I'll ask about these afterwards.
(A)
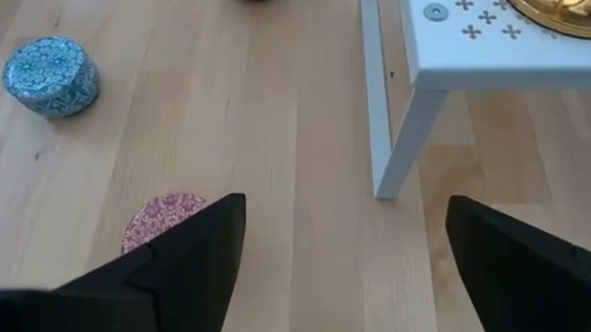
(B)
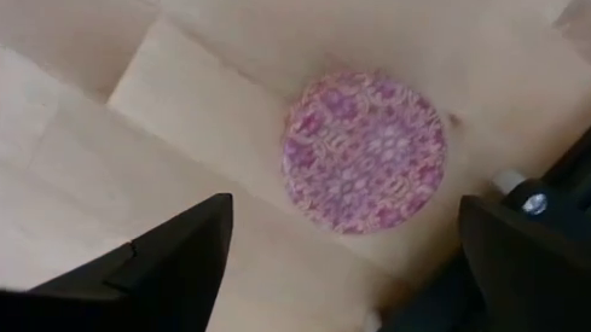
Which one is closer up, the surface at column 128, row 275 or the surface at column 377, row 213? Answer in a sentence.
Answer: It's the surface at column 128, row 275.
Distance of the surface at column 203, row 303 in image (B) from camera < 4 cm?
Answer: no
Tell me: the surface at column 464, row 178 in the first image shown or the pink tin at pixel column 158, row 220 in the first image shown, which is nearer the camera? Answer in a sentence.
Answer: The pink tin at pixel column 158, row 220 in the first image shown is closer to the camera.
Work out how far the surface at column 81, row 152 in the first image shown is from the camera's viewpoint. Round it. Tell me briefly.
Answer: Approximately 32 cm.
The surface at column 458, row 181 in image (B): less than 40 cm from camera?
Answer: yes
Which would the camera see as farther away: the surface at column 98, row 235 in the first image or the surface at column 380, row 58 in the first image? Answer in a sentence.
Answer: The surface at column 380, row 58 in the first image lies farther out.
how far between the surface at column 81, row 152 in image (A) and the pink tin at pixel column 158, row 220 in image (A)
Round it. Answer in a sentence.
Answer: It's about 12 cm.
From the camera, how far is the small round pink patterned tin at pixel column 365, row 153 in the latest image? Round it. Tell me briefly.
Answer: Estimated at 14 cm.
